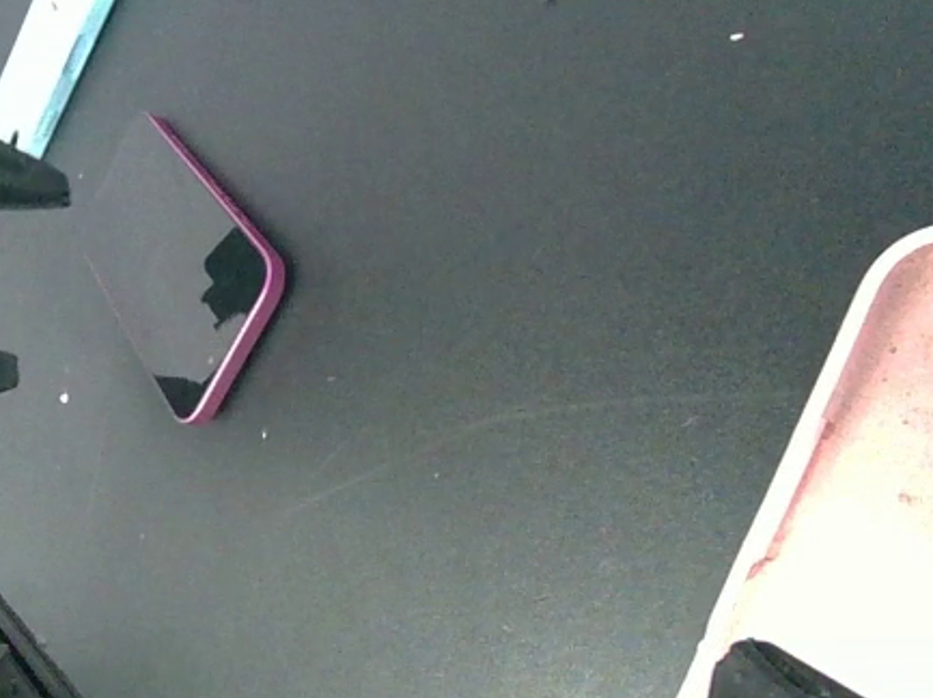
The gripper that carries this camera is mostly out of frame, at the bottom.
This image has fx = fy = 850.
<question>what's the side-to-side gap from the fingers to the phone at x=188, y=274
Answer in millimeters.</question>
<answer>That's 66 millimeters left.</answer>
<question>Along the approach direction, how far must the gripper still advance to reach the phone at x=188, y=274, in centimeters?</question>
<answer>I'd say 23.3 centimeters.</answer>
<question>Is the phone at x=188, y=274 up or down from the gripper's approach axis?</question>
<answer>It's down.</answer>
